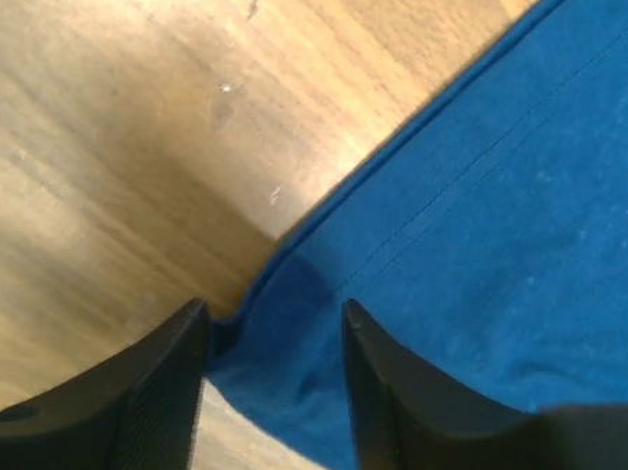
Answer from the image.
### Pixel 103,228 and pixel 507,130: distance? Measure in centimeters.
12 cm

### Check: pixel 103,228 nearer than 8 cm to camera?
no

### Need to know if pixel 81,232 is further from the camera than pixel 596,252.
no

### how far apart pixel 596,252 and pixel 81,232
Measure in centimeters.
16 cm

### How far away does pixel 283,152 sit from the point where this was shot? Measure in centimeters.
15 cm

